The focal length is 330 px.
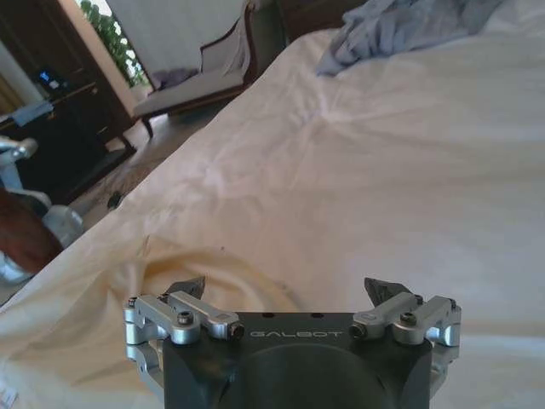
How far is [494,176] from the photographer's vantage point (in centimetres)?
36.3

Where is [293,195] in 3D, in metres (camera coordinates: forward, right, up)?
(0.484, 0.035, 0.017)

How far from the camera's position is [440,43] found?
2.588ft

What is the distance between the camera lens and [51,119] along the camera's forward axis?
2.921 m

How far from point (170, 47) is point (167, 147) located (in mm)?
1460

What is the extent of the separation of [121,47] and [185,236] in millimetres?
5811

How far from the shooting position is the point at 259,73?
117.37 inches

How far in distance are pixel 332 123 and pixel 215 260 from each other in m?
0.432

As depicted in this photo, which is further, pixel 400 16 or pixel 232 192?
pixel 400 16

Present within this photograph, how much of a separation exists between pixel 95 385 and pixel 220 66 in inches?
143.77

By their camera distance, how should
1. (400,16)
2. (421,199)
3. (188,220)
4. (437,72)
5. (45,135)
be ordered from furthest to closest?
(45,135) > (400,16) > (437,72) > (188,220) > (421,199)

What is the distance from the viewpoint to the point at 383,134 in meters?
0.537

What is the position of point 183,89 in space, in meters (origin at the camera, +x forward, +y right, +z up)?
(3.393, -0.869, 1.204)

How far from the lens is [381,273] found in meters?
0.319

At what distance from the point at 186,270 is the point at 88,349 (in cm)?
9.9

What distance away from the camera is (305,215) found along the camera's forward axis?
43.7cm

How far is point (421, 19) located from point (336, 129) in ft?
1.569

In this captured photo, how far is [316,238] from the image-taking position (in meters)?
0.394

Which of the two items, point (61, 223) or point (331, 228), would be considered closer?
point (331, 228)

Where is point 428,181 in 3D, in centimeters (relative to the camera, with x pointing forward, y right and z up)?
(40.1, 19.2, 3.2)

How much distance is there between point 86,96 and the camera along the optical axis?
3.220 m

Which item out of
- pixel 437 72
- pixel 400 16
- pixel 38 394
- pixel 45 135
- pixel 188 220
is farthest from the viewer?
pixel 45 135

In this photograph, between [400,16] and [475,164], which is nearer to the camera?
[475,164]
